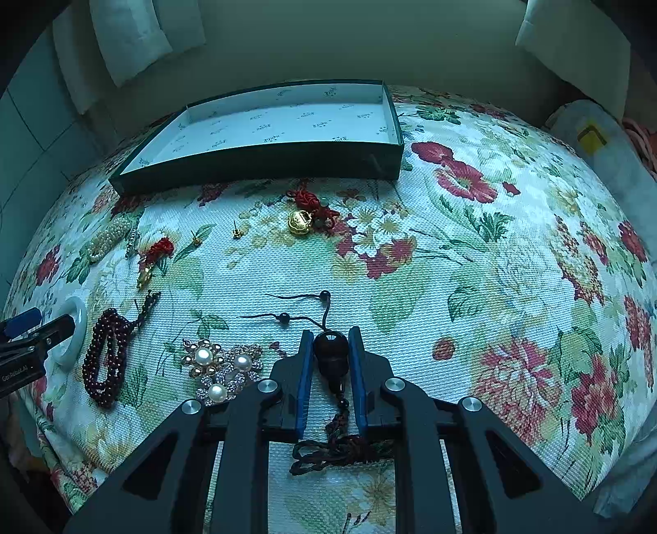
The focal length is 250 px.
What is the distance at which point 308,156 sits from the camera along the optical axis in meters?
0.183

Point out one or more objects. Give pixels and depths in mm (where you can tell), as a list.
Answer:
- red knot (306,200): 175 mm
- shallow dark green box (263,164): 193 mm
- pearl brooch (221,367): 111 mm
- dark round pendant (331,355): 108 mm
- dark red bead bracelet (104,357)

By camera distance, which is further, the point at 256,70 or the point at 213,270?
the point at 256,70

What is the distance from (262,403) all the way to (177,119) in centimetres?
44.0

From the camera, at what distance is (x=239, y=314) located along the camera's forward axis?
14.1cm

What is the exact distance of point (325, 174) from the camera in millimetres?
200

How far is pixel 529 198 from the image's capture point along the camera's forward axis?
185 millimetres

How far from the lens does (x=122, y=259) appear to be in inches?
6.83

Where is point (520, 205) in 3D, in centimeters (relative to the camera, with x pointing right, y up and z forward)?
(17.6, 6.5, 17.9)

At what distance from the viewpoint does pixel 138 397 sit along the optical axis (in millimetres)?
111

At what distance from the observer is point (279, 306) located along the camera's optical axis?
5.60 inches

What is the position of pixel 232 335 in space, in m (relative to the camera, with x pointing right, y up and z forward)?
(-0.057, -0.035, 0.134)

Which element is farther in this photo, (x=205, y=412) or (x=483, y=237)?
(x=483, y=237)

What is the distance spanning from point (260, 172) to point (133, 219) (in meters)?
0.151

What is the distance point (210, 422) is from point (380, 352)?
0.090 meters

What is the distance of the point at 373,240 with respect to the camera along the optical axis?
164 mm

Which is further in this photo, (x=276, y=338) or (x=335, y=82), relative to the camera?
(x=335, y=82)

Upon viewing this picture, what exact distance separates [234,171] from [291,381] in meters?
0.190
